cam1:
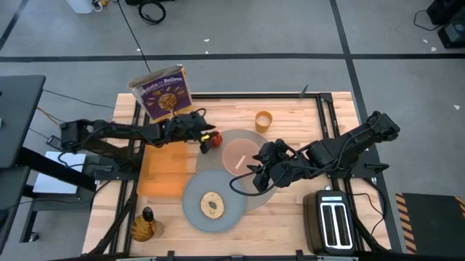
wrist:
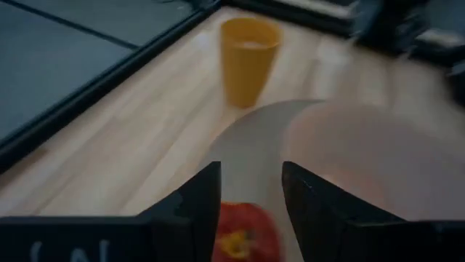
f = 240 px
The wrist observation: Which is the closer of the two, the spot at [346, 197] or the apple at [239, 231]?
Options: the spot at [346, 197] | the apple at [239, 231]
the spot at [346, 197]
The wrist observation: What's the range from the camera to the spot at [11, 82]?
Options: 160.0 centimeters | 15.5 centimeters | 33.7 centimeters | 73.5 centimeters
160.0 centimeters
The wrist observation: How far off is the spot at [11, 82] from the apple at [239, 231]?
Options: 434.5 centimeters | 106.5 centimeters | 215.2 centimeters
215.2 centimeters
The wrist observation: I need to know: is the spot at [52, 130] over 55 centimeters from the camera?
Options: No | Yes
No
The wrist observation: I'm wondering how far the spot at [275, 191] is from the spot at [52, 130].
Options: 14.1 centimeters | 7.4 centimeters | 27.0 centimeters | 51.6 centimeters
27.0 centimeters
